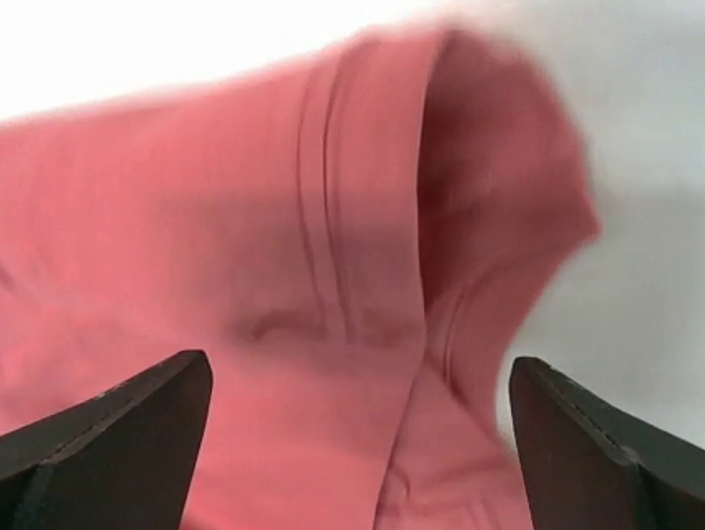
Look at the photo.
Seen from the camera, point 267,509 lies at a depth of 21.9 centimeters.
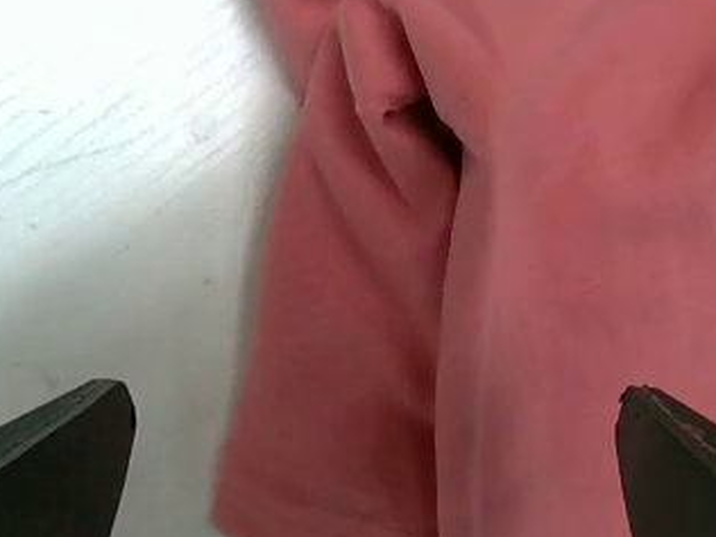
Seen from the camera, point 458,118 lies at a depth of 17.4 centimeters.
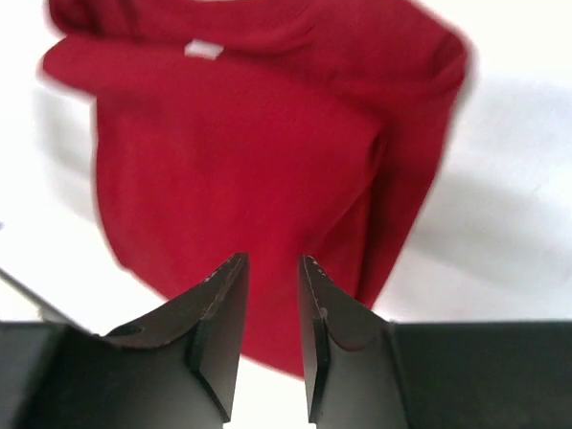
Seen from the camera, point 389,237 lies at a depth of 19.9 centimeters.
